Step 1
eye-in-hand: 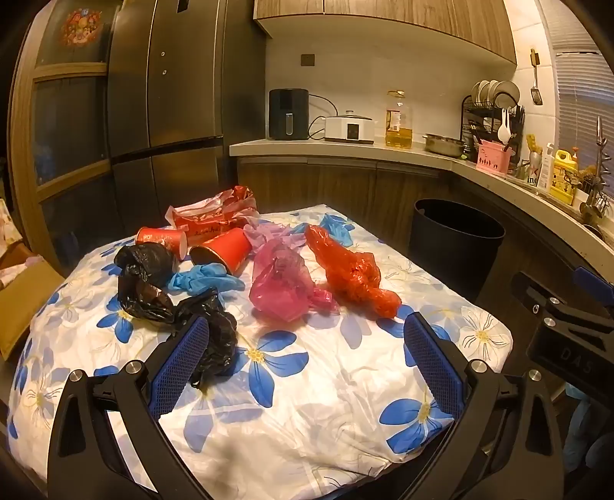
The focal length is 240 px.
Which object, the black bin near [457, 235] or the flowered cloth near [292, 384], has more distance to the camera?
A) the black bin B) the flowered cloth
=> A) the black bin
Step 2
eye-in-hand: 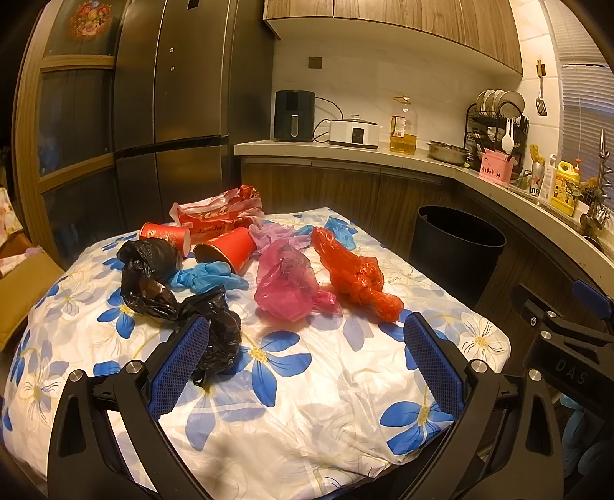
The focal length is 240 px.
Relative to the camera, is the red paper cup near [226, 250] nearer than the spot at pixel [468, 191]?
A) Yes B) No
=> A) Yes
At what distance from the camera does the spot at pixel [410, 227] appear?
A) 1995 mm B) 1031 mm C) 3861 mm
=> B) 1031 mm
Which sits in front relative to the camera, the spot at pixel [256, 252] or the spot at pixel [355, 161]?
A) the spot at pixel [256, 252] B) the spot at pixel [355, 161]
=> A) the spot at pixel [256, 252]
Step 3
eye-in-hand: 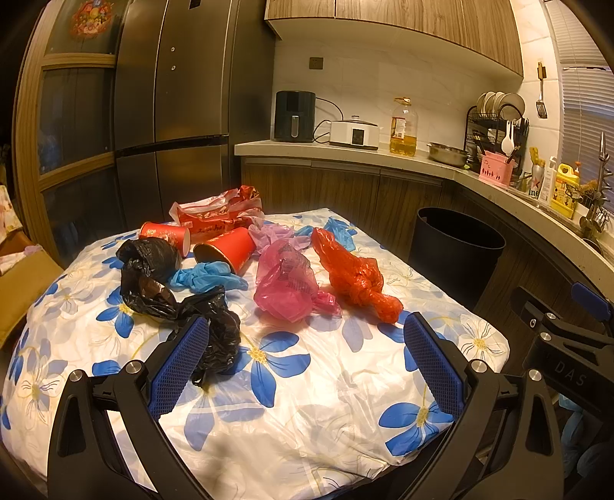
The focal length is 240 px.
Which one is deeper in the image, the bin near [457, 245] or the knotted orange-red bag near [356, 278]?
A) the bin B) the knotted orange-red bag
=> A) the bin
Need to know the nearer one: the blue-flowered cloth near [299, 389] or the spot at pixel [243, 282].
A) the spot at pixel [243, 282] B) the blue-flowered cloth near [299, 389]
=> B) the blue-flowered cloth near [299, 389]
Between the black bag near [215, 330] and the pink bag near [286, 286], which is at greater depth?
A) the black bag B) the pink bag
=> B) the pink bag
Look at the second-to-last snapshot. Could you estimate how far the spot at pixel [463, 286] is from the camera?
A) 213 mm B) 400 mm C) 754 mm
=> B) 400 mm
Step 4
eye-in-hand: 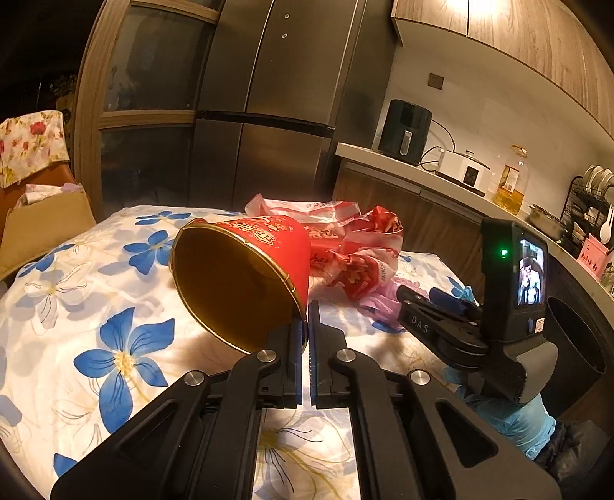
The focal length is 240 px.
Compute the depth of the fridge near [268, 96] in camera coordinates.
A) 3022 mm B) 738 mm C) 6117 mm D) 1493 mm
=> B) 738 mm
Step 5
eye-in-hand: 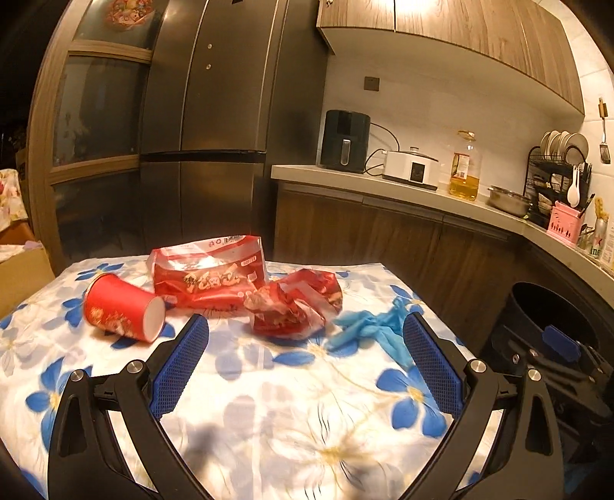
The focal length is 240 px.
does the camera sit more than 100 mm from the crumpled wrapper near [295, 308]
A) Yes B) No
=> A) Yes
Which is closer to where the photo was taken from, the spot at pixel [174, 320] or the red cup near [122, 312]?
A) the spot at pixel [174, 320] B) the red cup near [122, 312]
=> B) the red cup near [122, 312]
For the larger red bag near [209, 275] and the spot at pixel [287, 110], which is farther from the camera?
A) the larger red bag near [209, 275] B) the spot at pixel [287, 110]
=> B) the spot at pixel [287, 110]
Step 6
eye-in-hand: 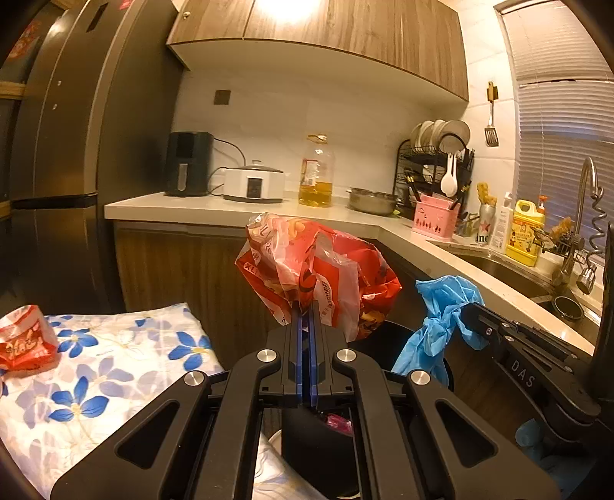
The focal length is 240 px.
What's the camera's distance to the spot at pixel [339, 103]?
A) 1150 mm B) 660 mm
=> A) 1150 mm
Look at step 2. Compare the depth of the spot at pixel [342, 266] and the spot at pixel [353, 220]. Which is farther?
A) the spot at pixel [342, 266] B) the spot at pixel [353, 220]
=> B) the spot at pixel [353, 220]
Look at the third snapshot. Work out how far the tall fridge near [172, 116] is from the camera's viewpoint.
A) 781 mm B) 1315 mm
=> A) 781 mm
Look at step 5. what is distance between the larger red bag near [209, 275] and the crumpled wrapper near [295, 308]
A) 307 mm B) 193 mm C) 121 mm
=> C) 121 mm
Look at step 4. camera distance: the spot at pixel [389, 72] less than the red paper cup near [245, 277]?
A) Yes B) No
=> B) No
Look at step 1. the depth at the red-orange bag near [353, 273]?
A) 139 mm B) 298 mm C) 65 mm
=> B) 298 mm
